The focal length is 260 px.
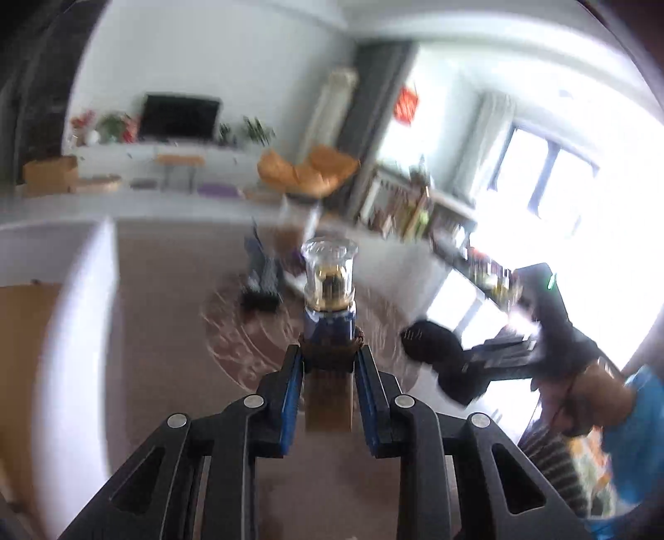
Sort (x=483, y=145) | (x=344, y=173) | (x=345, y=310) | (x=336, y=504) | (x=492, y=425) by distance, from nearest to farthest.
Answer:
1. (x=492, y=425)
2. (x=345, y=310)
3. (x=336, y=504)
4. (x=344, y=173)
5. (x=483, y=145)

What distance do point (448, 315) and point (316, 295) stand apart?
0.536 m

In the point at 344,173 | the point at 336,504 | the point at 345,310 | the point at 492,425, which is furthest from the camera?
the point at 344,173

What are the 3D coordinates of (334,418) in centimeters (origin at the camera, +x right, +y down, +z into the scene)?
(0.4, 6.6, 11.7)

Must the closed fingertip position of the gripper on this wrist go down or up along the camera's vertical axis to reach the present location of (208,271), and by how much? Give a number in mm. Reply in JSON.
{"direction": "up", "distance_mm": 62}

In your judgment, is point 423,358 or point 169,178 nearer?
point 423,358

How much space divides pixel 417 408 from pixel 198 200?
8.728ft

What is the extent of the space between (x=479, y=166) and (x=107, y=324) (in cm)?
416.8

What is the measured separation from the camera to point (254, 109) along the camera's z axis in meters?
2.512

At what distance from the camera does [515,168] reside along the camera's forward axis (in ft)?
9.224

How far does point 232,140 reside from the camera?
2635 mm

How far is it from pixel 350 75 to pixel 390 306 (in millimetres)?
3251

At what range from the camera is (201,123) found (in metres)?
2.330

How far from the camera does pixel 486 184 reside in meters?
3.179

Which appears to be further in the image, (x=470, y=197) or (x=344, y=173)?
(x=470, y=197)

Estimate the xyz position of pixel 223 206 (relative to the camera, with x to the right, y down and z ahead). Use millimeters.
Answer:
(-979, -774, 2255)

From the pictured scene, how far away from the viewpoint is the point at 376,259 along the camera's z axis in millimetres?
680

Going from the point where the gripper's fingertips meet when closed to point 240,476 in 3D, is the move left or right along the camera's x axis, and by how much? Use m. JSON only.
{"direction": "left", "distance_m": 0.021}

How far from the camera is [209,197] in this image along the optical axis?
2360 millimetres

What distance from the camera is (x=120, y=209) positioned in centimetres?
163.7

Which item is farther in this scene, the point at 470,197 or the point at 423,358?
the point at 470,197

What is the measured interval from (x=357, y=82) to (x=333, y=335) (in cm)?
352.3

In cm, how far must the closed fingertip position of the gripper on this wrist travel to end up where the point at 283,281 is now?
31.5

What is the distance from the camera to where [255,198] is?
104.14 inches

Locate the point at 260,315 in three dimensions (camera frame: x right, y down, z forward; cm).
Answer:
(-9.3, 4.0, 36.0)

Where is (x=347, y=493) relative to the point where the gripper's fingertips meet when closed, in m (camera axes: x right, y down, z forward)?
(0.021, 0.167, 0.060)

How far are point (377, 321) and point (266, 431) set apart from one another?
0.388m
